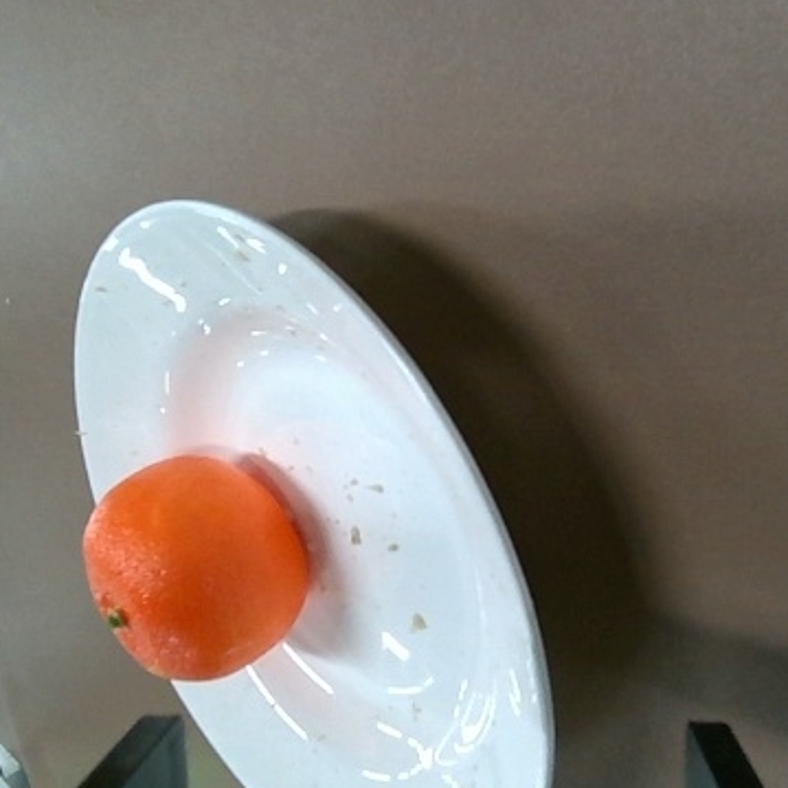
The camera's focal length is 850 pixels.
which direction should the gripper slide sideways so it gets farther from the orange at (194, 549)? Right.
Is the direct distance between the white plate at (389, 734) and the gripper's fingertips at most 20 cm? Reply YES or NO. YES.
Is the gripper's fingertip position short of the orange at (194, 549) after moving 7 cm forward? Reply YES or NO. YES.
